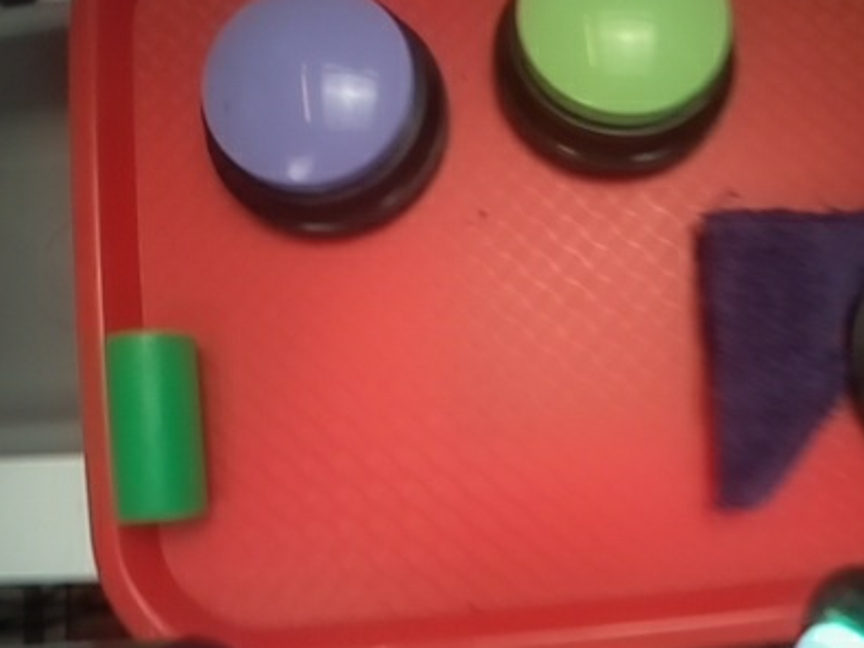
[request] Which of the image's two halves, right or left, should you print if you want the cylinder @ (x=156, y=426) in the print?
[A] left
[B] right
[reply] [A]
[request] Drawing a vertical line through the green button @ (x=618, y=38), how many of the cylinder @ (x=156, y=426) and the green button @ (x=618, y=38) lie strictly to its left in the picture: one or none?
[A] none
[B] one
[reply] [B]
